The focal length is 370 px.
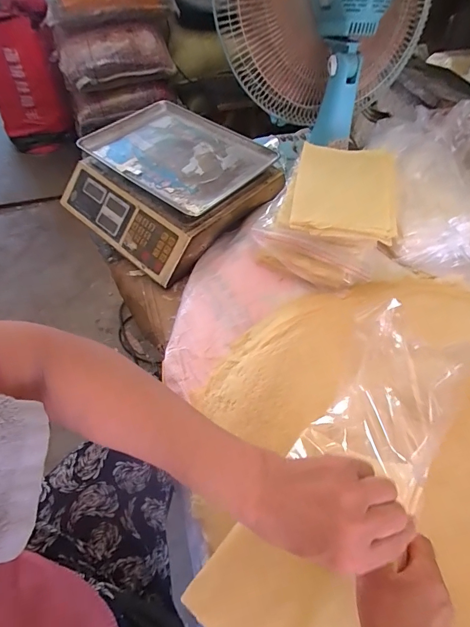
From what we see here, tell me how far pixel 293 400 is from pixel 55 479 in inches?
13.68

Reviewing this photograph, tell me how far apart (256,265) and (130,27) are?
50.53 inches

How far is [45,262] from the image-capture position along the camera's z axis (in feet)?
4.503

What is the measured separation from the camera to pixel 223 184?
66.7 cm

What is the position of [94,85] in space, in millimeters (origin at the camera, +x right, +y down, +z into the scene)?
(-527, -851, 1424)

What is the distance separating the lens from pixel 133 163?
0.712 meters

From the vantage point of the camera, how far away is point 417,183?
661 mm

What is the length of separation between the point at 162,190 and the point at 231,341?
319mm

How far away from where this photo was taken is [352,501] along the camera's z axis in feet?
0.766

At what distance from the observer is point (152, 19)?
4.573ft

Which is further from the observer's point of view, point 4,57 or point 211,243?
point 4,57

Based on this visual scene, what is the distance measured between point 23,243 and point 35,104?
2.008 feet

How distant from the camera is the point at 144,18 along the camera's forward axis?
135.8 cm

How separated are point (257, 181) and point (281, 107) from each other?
219 mm

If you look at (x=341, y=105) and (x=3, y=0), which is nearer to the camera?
(x=341, y=105)

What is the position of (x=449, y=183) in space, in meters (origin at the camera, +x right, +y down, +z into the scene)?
(0.381, -0.228, 0.650)

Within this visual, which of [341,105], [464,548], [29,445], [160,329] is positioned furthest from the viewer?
[341,105]

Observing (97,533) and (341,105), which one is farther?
(341,105)

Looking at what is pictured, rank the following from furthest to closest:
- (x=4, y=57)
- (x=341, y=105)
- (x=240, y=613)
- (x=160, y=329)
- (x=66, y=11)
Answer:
(x=4, y=57)
(x=66, y=11)
(x=341, y=105)
(x=160, y=329)
(x=240, y=613)

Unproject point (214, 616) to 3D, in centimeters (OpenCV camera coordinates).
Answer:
(-1.7, 25.8, 30.8)

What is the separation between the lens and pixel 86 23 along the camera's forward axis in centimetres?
133.9

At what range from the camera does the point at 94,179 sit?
0.741 meters

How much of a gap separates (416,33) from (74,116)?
4.313ft
